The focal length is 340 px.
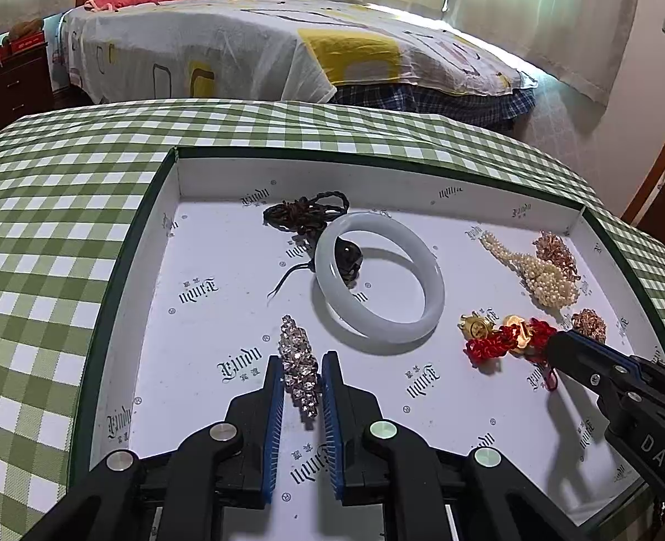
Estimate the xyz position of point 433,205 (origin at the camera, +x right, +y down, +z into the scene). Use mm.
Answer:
(69, -44, 222)

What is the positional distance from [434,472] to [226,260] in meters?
0.135

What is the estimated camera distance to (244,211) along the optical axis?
0.625ft

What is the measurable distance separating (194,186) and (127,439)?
0.472 feet

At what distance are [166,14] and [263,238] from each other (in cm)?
69.4

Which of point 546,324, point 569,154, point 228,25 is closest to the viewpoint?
point 546,324

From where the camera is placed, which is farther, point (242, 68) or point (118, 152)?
point (242, 68)

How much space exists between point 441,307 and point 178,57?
66.4 cm

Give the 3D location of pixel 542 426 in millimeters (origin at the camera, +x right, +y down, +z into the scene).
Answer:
(106, 75, 132)

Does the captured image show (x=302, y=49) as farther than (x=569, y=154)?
No

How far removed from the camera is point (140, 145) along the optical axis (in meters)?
0.229

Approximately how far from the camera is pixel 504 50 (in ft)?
3.858

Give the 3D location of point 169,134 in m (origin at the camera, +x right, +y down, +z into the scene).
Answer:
(-0.135, -0.116, 0.246)

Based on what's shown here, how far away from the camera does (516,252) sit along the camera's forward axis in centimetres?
22.0

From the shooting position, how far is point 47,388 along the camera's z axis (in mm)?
98

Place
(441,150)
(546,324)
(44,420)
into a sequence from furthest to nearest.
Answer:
(441,150) → (546,324) → (44,420)

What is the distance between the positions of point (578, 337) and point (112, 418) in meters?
0.207

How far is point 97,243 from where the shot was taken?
0.512 feet

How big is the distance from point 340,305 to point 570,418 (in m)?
0.142

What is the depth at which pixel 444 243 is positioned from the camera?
207mm

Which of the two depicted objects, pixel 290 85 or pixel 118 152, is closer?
pixel 118 152

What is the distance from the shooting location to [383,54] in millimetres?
470

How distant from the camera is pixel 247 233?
17.9cm
